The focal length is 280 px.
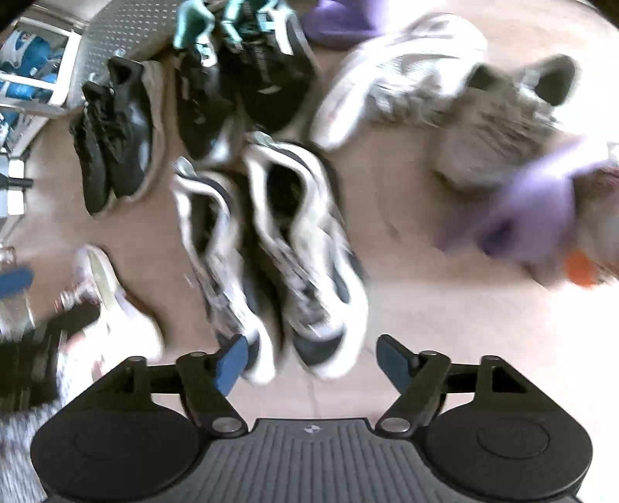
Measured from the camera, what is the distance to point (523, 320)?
28.5 centimetres

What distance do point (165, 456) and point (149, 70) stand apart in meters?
0.474

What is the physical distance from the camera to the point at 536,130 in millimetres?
208

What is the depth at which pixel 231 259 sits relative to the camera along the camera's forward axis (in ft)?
0.857

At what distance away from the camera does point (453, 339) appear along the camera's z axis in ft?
1.013

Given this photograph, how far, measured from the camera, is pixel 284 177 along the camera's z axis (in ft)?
0.836

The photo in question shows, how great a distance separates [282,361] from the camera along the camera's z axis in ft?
1.176

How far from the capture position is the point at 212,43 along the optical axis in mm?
238

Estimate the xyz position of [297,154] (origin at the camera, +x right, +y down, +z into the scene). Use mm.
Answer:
(-15, -96, 232)

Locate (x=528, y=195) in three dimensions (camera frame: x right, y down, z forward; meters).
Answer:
(0.172, -0.059, 0.181)

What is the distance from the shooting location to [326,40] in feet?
0.938

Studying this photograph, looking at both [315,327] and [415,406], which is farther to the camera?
[315,327]

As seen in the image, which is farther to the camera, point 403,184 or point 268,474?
point 403,184

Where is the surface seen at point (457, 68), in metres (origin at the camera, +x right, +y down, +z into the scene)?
(0.138, -0.194, 0.206)

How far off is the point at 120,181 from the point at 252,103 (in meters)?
0.231

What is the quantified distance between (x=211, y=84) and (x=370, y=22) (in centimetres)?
20.8

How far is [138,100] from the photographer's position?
0.298m

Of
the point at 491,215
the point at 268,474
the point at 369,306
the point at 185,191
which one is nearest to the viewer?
the point at 268,474

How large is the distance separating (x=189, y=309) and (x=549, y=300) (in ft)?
1.606

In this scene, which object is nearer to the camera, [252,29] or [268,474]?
[268,474]

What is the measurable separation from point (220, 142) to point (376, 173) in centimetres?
17.9

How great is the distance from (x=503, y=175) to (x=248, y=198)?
259 millimetres

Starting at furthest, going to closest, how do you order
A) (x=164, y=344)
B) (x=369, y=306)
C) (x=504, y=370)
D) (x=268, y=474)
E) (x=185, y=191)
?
(x=164, y=344) > (x=369, y=306) > (x=185, y=191) > (x=504, y=370) > (x=268, y=474)
